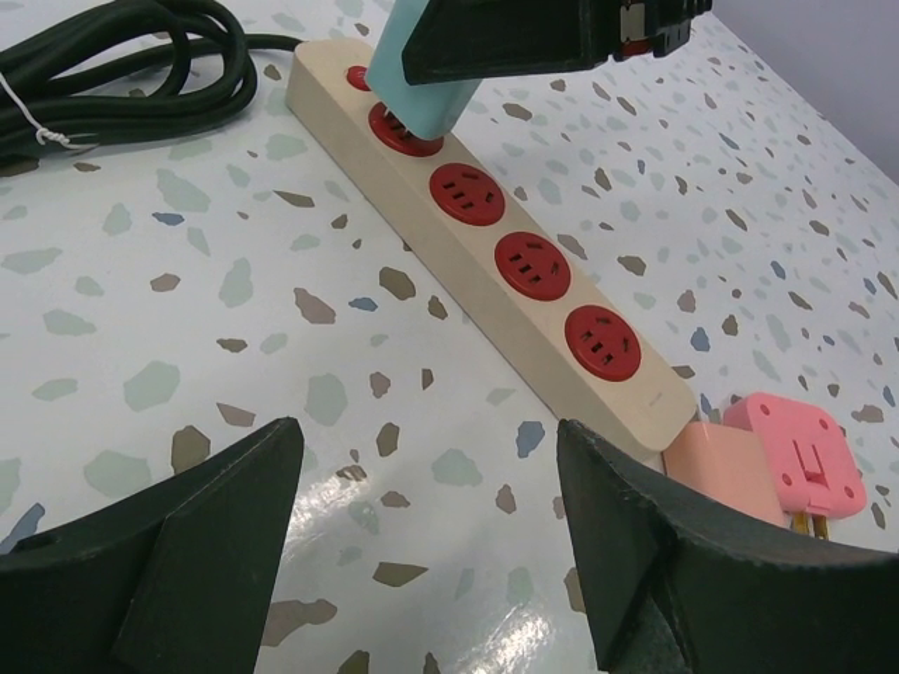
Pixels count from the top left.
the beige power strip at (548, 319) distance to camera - 230 millimeters
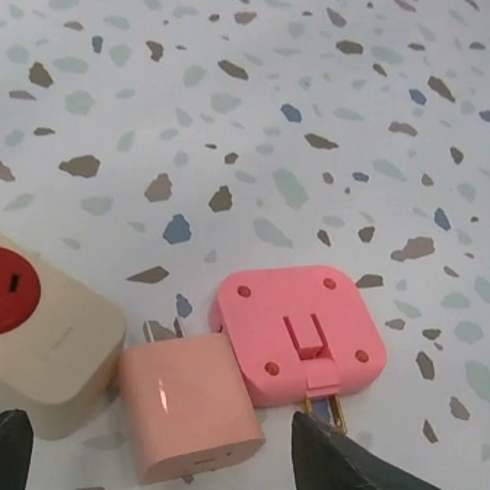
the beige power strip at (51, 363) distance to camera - 185 millimeters
